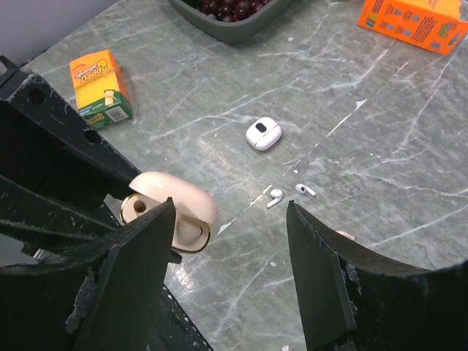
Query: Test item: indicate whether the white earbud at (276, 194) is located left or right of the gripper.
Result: right
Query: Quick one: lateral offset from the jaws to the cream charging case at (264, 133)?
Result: right: 0.04m
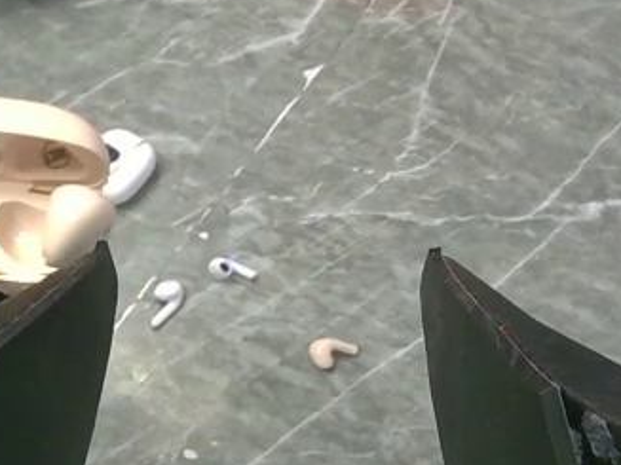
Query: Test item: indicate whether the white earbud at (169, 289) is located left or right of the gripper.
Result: left
